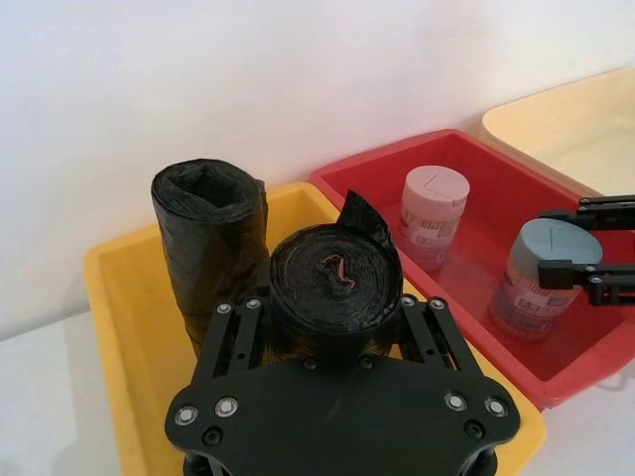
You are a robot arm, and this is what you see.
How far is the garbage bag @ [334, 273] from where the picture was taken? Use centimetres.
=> 13.1 centimetres
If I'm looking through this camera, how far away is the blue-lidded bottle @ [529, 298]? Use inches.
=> 10.4 inches
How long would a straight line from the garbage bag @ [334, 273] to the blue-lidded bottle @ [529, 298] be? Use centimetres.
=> 19.3 centimetres
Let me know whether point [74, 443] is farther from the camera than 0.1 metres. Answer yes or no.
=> Yes
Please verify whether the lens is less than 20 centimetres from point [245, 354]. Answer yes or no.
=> Yes
